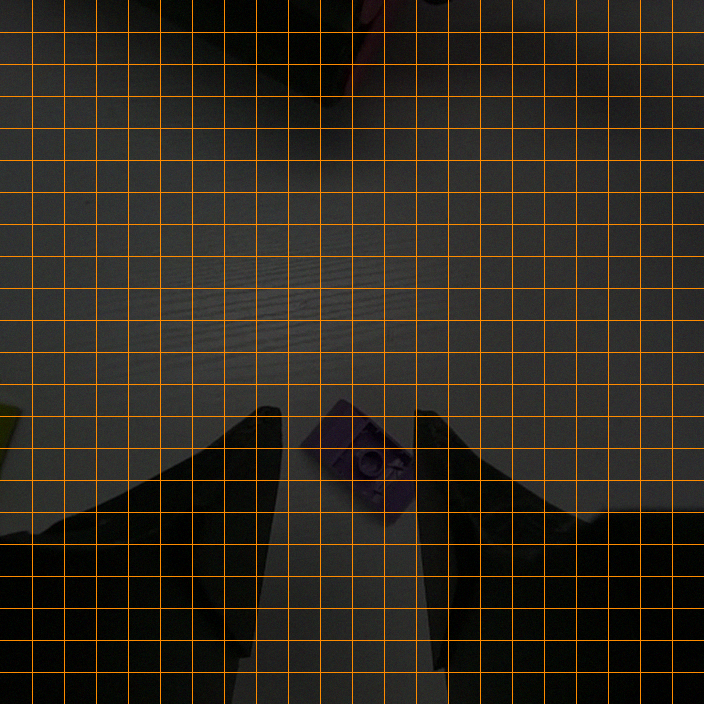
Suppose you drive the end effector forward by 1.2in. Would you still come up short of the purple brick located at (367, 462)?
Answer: yes
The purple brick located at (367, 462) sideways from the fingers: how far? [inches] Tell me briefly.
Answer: About 0.2in to the right, I think.
